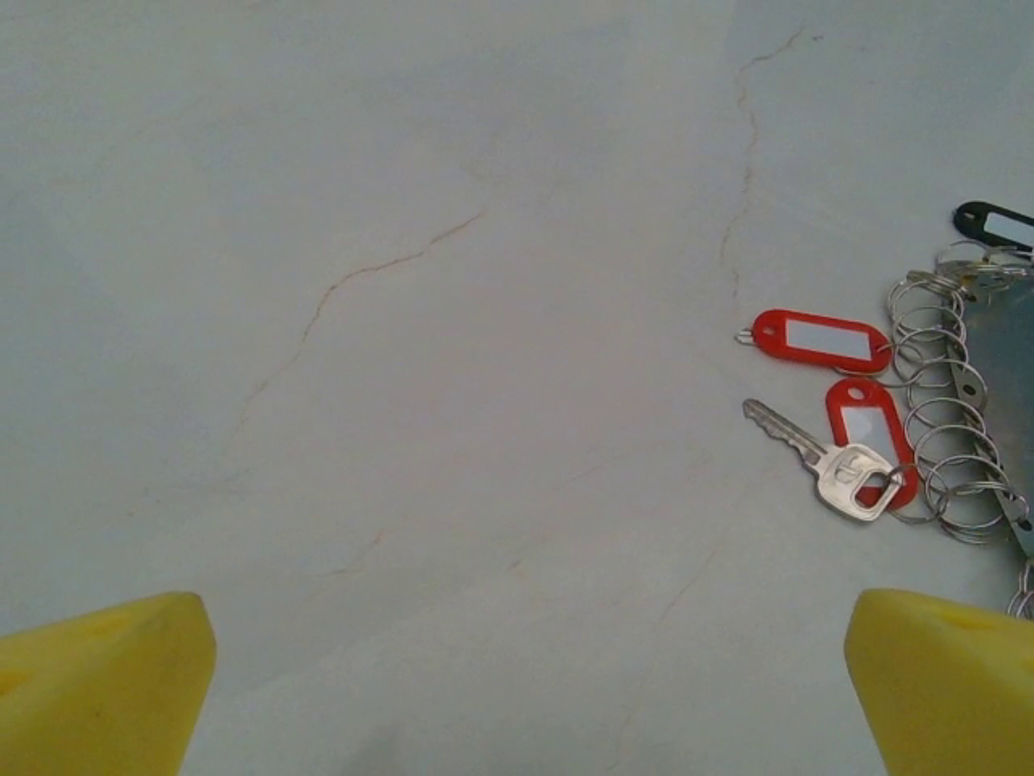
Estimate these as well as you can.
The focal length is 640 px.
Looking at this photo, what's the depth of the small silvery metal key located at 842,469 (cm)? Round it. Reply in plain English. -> I'd estimate 20 centimetres.
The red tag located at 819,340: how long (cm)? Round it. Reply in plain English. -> It's 5 centimetres long.
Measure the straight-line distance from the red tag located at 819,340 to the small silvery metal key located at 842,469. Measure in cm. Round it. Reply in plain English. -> The distance is about 5 centimetres.
